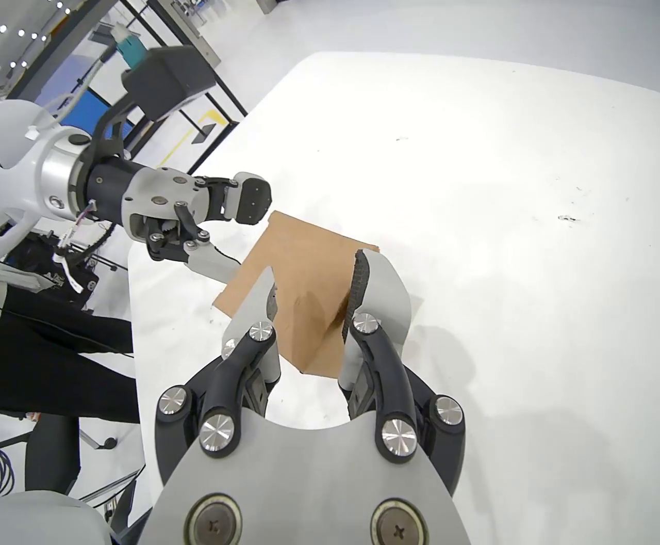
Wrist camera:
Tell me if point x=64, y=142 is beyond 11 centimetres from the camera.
yes
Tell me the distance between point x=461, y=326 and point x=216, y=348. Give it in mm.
247 millimetres
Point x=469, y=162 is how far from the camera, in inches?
8.6 inches
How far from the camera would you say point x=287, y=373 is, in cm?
22.2 centimetres
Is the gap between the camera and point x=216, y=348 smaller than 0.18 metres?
no
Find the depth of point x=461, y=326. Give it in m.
0.169 metres
